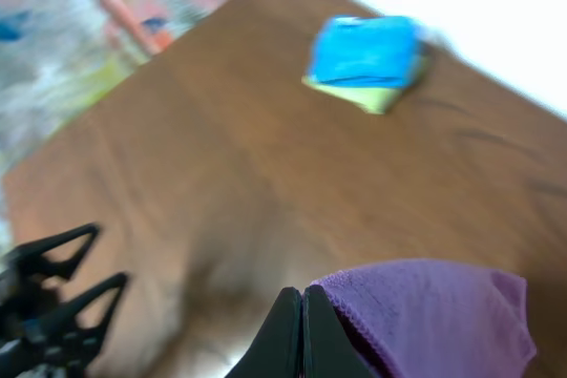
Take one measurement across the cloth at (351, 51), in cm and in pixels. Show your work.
Real span ≈ 16.4 cm
Opposite edges: (313, 51), (419, 51)
Span in pixels = 419 − 313 = 106 px
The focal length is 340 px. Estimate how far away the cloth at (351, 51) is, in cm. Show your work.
Depth = focal length × real span ÷ span in pixels = 340 × 16.4 ÷ 106 = 52.6 cm
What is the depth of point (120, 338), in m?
0.49
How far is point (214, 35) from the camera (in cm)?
73.5
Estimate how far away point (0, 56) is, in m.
0.80
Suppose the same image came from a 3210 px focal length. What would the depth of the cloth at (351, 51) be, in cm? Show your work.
Depth = focal length × real span ÷ span in pixels = 3210 × 16.4 ÷ 106 = 496.6 cm
